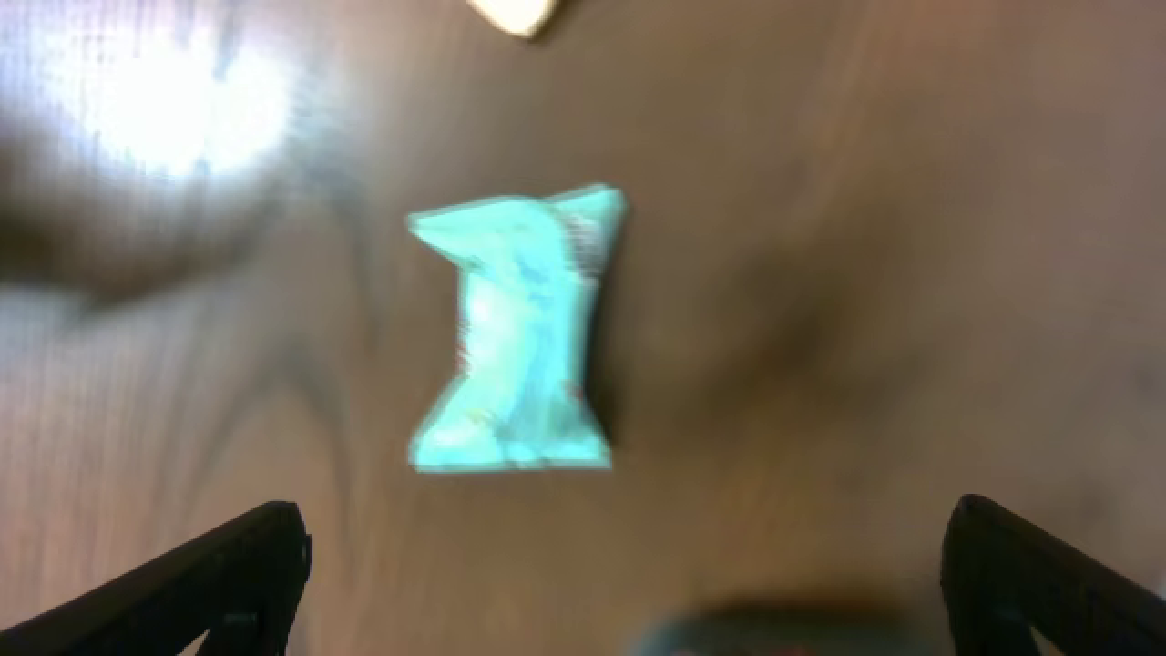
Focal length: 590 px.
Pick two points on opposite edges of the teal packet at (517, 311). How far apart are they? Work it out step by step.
Actual size ~ 11.5 cm
Opposite edges: (517, 197), (517, 467)
Size in the image = 467 - 197 = 270 px
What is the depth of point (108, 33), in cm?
22.2
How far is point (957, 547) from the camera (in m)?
0.087
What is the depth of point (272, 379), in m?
0.260
